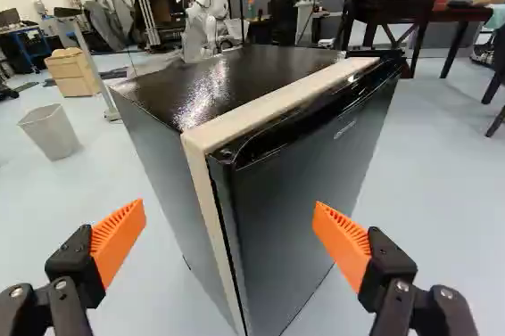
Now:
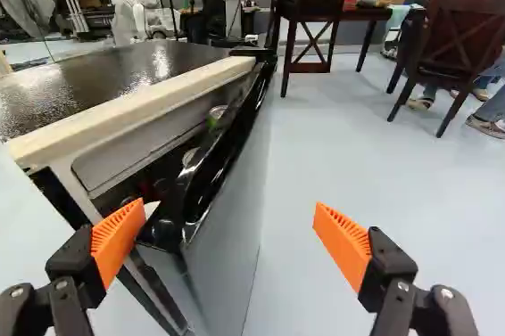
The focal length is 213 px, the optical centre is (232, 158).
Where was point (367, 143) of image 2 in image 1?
[461, 160]
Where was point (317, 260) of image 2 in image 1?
hidden
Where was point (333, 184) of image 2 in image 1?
[421, 204]
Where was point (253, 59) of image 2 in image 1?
[379, 59]
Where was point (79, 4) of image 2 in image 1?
[154, 20]
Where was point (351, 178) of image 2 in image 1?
[445, 200]
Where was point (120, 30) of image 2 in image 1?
[189, 42]
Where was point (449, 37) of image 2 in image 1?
out of view
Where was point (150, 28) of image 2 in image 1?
[219, 38]
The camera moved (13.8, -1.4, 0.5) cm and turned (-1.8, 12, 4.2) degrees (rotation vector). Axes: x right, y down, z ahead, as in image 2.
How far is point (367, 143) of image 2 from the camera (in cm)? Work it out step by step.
Match in image 1: (461, 160)
Lens distortion: too large to triangulate
Depth ≈ 156.5 cm
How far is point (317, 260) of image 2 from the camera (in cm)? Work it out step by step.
Match in image 1: hidden, so can't triangulate
Depth ≈ 89.6 cm
